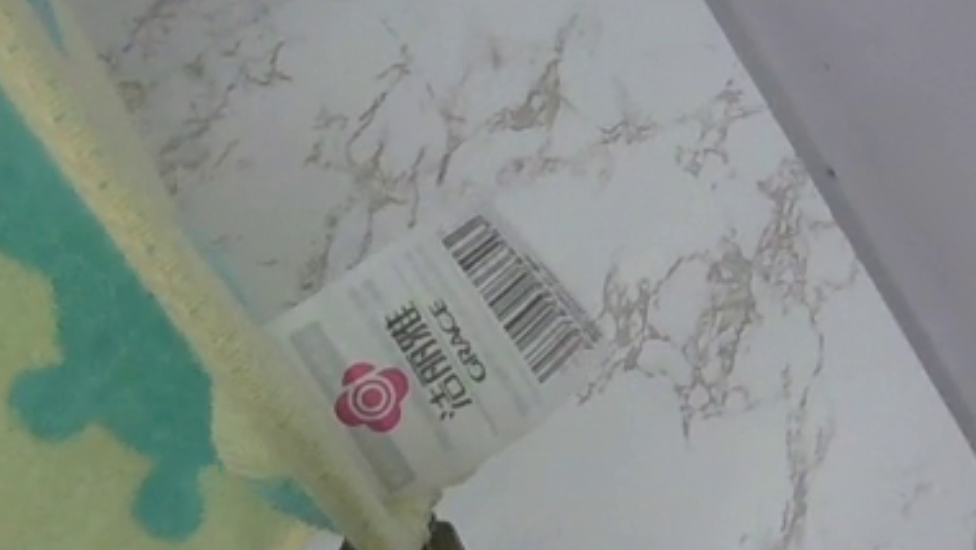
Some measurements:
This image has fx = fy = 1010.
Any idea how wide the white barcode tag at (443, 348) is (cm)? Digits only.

3.5

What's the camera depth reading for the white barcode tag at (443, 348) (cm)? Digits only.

13.1

